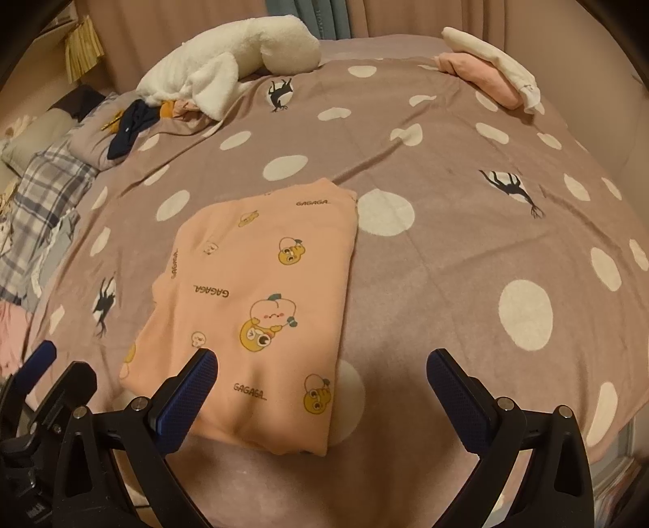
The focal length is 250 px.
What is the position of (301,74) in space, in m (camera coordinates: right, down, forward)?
(-0.050, -0.464, 0.430)

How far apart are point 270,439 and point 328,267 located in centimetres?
12.9

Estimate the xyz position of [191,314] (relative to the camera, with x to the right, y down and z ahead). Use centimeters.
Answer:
(-10.0, 2.7, 16.9)

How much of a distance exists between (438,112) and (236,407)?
511 millimetres

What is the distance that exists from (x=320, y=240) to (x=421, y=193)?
134mm

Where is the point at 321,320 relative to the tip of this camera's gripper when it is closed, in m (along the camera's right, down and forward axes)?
(-0.003, -0.009, 0.037)

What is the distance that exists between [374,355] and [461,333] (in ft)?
0.23

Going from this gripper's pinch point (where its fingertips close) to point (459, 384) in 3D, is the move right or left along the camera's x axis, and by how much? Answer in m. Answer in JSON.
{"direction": "right", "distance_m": 0.048}

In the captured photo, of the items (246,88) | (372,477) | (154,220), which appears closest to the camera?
(372,477)

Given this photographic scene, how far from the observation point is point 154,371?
5.73 inches

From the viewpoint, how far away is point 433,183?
25.4 centimetres

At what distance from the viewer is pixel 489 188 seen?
23.9 cm

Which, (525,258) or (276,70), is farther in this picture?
(276,70)

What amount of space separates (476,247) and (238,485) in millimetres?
282

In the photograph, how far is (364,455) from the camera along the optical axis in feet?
0.43

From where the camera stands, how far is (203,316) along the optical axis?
6.65 inches

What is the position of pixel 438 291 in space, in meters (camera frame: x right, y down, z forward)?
(0.092, 0.010, 0.187)

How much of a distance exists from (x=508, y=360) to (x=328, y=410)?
14.1 cm

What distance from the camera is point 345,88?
16.14 inches

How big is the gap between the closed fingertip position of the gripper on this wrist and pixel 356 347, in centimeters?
5.2

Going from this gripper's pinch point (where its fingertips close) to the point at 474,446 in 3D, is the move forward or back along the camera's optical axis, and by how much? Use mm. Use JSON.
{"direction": "back", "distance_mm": 72}

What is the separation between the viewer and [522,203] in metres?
0.22

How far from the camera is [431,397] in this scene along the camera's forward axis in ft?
0.48

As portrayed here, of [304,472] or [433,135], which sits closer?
[304,472]

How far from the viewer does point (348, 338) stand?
179 mm

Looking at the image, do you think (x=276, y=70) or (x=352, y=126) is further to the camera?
(x=276, y=70)

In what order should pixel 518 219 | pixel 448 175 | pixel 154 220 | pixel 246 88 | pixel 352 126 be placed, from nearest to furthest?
1. pixel 518 219
2. pixel 448 175
3. pixel 154 220
4. pixel 352 126
5. pixel 246 88
